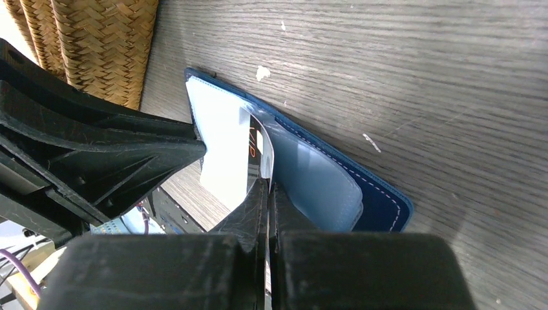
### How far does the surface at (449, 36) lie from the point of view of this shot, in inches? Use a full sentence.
The distance between the lens and the surface at (449, 36) is 3.1in.

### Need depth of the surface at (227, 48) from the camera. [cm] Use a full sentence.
Measured from the camera, the surface at (227, 48) is 15.3cm away.

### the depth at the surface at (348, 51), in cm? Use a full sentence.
Looking through the camera, the surface at (348, 51) is about 10.2cm away.

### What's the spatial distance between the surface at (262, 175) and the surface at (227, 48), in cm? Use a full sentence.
The surface at (262, 175) and the surface at (227, 48) sit about 7.3cm from each other.

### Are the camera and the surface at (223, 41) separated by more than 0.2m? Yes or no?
no

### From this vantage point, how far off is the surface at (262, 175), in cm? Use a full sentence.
From the viewpoint of this photo, the surface at (262, 175) is 15.9cm away.

